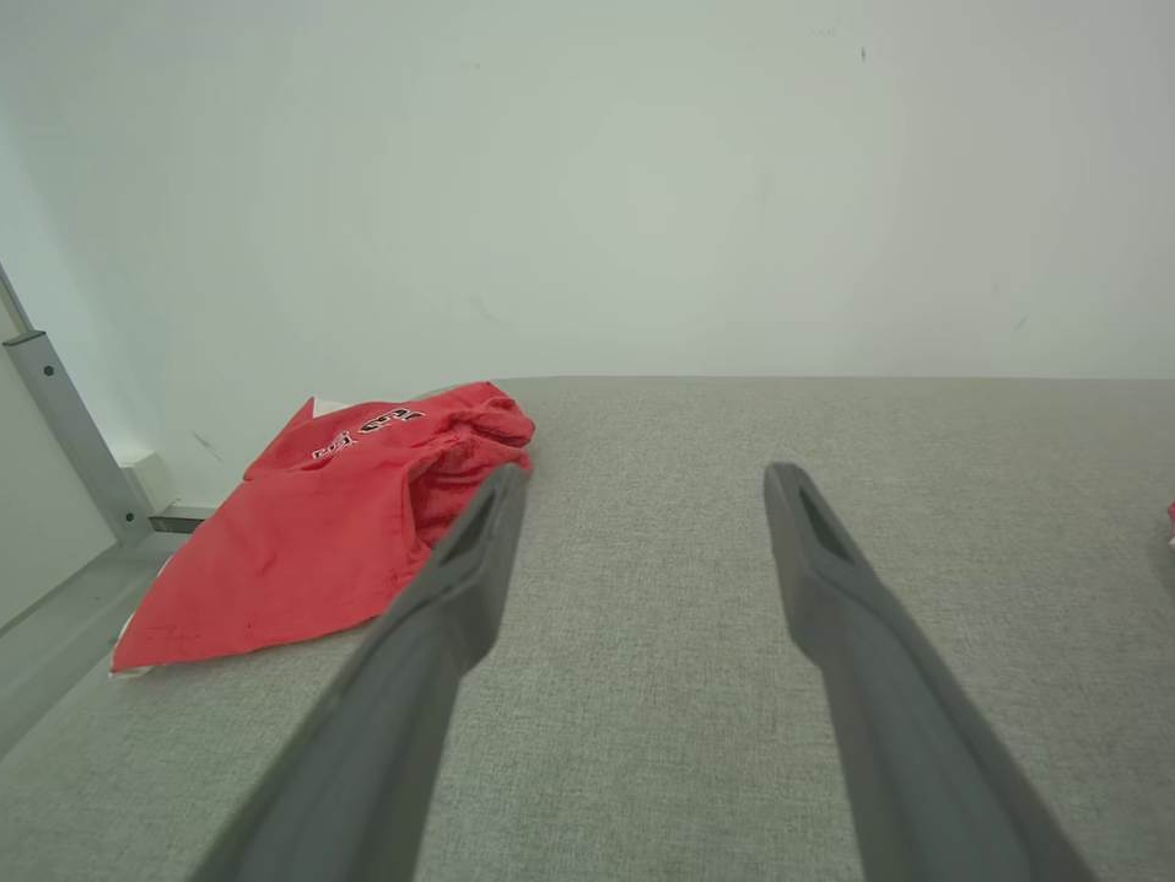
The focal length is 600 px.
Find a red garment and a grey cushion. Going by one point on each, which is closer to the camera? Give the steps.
Red garment: pixel (307, 552), depth ≈ 29.1 cm
Grey cushion: pixel (640, 767), depth ≈ 21.4 cm
Depths: 21.4 < 29.1
Closer: grey cushion
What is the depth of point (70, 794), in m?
0.23
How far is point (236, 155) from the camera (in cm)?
63.9
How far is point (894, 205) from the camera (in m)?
0.57
